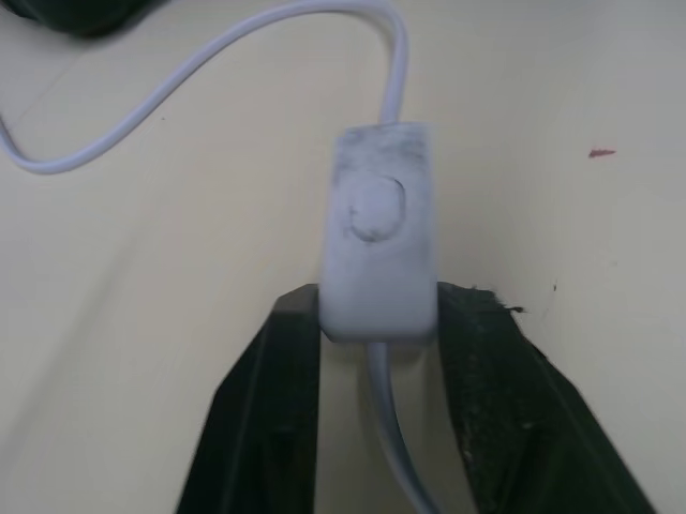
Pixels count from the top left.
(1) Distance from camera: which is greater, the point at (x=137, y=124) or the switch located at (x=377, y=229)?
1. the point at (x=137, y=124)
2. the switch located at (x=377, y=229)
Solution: 1
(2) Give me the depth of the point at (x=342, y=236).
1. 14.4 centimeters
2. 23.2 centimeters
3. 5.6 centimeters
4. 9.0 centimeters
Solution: 4
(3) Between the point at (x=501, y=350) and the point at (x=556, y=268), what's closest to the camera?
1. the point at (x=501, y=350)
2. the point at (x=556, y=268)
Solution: 1
